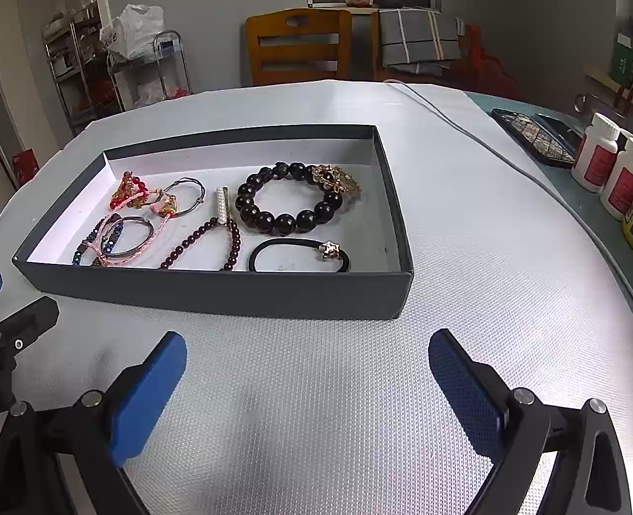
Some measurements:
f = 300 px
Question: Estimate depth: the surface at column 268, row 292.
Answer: Looks like 14.8 cm.

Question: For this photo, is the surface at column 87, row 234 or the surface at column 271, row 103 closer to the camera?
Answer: the surface at column 87, row 234

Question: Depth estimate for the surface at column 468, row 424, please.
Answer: Maybe 7.4 cm.

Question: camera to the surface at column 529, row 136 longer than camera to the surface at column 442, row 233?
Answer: yes

